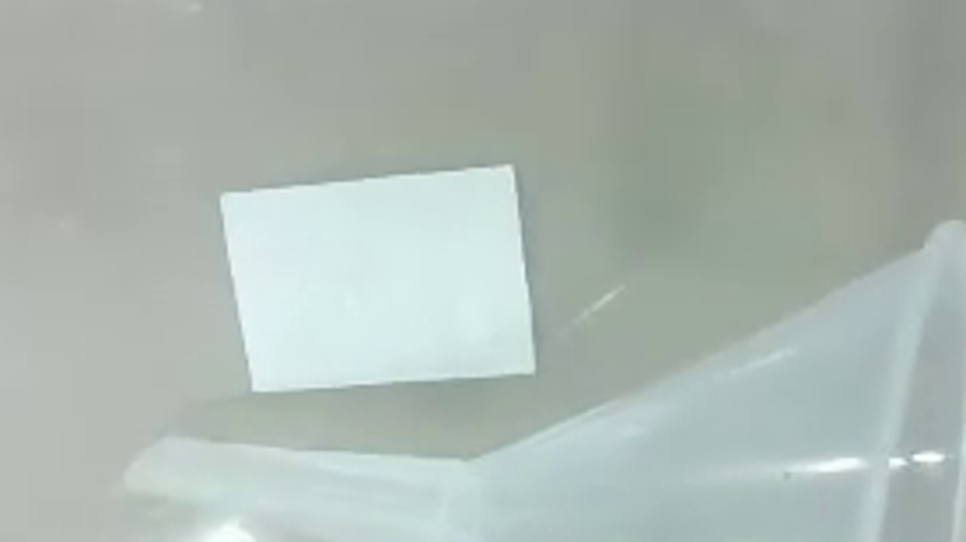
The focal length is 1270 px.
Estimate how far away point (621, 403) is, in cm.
21.6
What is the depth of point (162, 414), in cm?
22.0
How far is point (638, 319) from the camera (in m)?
0.212
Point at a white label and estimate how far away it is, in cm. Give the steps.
Pixel: (372, 281)
Endpoints: (369, 181), (387, 383)
Span in the image = sqrt((387 - 369)^2 + (383 - 181)^2) = 203 px
True span: about 3.5 cm
Distance = focal length * true span / span in the image = 1270 * 3.5 / 203 = 21.9 cm
